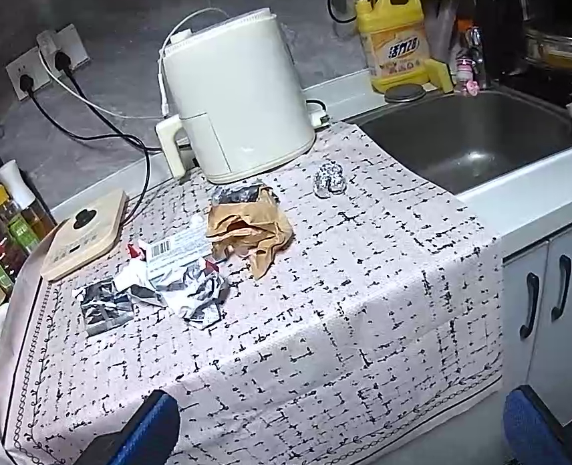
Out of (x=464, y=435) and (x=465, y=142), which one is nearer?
(x=464, y=435)

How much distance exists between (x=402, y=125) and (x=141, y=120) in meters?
0.527

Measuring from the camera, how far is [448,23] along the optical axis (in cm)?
78.2

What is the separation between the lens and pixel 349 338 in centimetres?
39.8

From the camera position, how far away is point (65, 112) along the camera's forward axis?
2.442 ft

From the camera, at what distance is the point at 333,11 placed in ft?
2.518

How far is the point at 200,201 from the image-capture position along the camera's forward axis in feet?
2.232

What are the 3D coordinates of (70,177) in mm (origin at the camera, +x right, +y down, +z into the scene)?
(-477, -129, 815)

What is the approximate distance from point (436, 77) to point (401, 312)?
1.882 feet

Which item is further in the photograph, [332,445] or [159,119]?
[159,119]

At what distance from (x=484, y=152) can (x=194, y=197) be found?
0.568 metres

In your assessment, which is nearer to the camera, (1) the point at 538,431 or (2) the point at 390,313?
(1) the point at 538,431

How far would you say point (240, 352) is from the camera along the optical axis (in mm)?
380

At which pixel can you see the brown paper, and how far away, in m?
[250, 229], 0.486 m

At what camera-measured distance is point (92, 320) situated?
47.9cm

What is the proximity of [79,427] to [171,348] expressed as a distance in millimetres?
143

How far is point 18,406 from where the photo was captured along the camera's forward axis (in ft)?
1.394

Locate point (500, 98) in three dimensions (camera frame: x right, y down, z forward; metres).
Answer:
(0.402, -0.270, 0.686)
